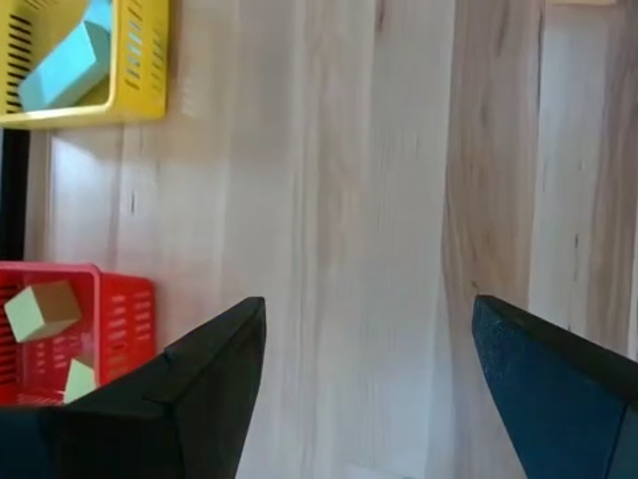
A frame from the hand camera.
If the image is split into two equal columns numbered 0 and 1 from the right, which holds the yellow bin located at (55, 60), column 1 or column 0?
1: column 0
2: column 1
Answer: 2
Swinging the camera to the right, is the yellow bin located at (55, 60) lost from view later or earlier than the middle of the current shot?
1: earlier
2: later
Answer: 1
